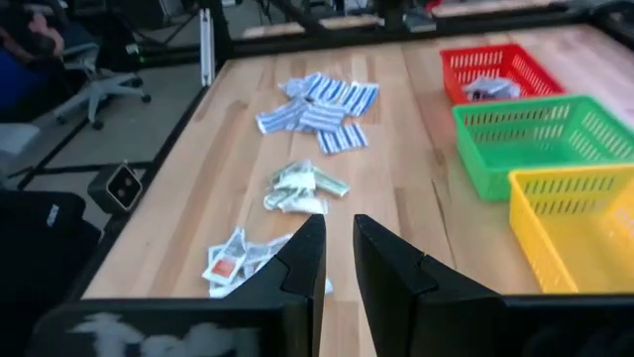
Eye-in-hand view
Which way in the onboard image, up or down, gets the tool pointing at the white packet at (x=225, y=266)?
Down.

Please report the distance between the lens and the white packet at (x=225, y=266). I need it in cm.
Around 31.6 cm.

Relative to my fingertips, how far to the side is the white packet at (x=225, y=266), in cm?
10.0 cm left.

